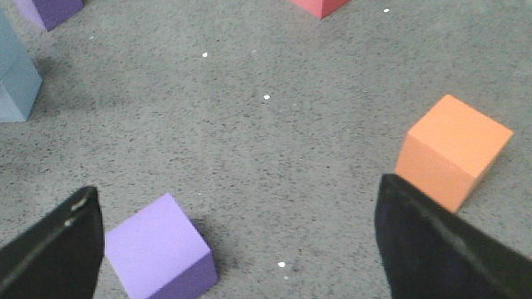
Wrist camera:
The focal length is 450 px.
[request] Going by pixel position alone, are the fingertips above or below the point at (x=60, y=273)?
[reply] above
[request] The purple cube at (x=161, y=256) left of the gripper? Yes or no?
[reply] yes
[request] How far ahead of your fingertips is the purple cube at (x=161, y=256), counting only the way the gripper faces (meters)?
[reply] about 0.159 meters
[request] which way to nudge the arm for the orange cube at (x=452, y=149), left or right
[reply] right
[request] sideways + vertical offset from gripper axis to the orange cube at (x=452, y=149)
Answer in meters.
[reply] right: 0.166 meters, down: 0.098 meters
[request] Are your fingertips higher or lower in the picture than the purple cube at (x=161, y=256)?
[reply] higher
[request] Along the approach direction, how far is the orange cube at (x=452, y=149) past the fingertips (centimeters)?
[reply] about 22.3 centimeters
